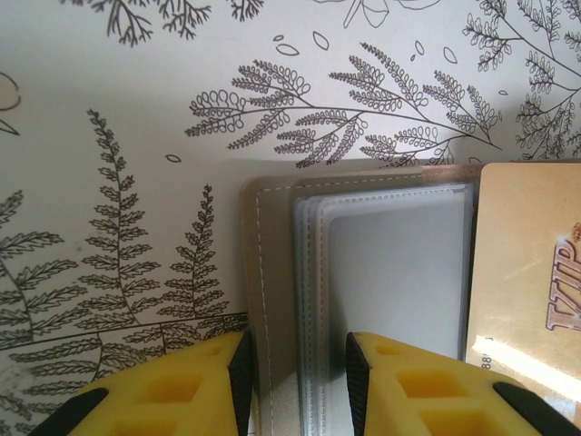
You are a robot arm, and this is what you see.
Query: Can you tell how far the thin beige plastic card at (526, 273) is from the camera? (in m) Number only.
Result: 0.107
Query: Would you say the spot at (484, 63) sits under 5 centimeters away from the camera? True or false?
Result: False
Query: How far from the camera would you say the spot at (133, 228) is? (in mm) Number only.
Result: 79
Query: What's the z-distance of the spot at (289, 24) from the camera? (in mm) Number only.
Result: 88
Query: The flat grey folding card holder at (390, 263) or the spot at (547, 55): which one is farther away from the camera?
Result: spot at (547, 55)
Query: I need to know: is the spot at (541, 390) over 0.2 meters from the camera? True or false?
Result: False
